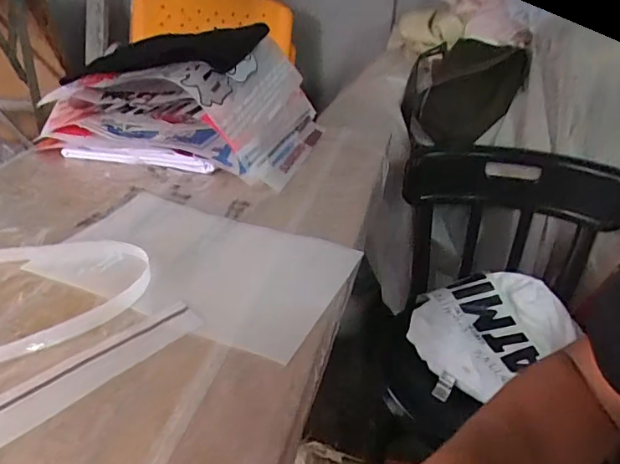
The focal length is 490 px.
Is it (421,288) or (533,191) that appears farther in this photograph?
(421,288)

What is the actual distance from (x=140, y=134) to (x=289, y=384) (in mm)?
508

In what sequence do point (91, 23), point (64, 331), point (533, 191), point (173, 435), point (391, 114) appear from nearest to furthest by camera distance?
point (173, 435), point (64, 331), point (533, 191), point (391, 114), point (91, 23)

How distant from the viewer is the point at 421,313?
3.122 ft

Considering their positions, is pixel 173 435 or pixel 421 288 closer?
pixel 173 435

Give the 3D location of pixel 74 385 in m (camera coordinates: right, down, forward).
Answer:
(-0.184, 0.120, 0.382)

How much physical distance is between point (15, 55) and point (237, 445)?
138.6 cm

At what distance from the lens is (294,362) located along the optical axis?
0.408 m

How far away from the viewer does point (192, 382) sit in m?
0.391

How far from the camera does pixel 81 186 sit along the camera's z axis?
2.155ft

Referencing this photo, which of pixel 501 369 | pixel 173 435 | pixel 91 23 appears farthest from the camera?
pixel 91 23

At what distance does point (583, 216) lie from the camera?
3.069 feet

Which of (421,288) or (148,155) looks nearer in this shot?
(148,155)

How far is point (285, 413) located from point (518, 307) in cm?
71.1

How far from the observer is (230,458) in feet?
1.096

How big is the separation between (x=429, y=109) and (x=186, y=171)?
1.865ft

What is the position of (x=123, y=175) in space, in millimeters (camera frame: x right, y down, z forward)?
(-270, -81, 707)

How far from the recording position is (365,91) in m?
1.158

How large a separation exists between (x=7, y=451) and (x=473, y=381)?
0.682 metres

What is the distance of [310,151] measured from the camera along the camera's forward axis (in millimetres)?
789

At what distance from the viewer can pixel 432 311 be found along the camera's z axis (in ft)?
3.070

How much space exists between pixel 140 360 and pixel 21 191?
0.386 meters

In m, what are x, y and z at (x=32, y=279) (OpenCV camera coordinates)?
(-0.279, 0.048, 0.492)
